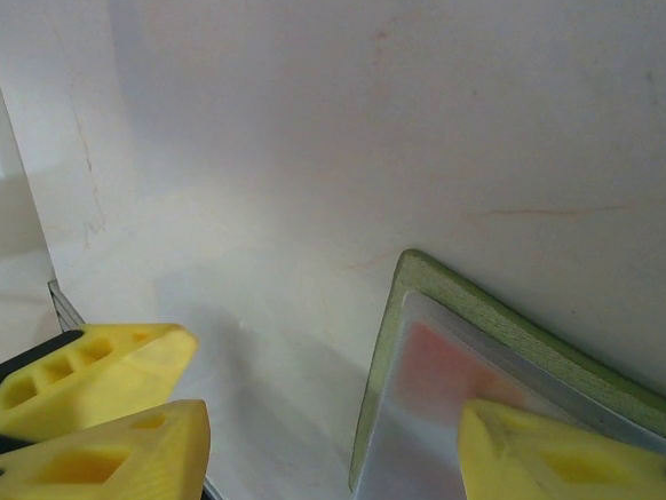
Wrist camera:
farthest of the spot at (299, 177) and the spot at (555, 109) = the spot at (299, 177)
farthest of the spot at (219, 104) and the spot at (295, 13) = the spot at (219, 104)
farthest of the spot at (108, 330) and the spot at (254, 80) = the spot at (108, 330)
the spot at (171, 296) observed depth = 24.3cm
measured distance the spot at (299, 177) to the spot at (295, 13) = 4.3cm
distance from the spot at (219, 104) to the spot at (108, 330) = 8.8cm
